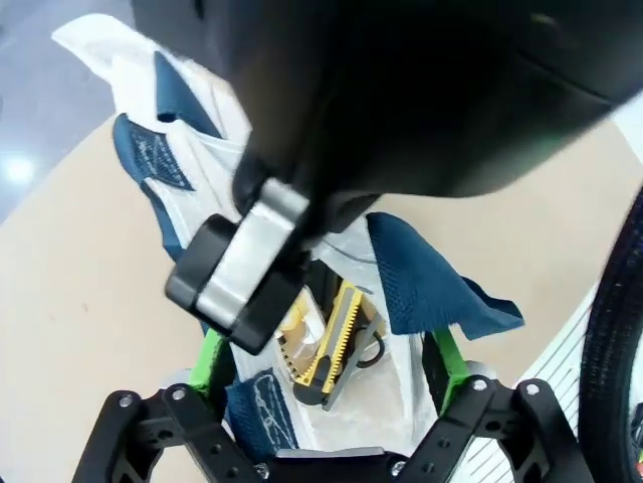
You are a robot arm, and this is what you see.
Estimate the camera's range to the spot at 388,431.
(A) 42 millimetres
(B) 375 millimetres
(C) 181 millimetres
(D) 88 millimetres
B
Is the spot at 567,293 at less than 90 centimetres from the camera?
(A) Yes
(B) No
A
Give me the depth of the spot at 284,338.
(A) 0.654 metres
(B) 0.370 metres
B
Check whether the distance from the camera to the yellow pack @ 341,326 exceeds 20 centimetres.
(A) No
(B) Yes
B
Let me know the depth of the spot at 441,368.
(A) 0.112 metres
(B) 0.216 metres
A
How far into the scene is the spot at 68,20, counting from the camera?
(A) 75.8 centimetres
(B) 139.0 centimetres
B
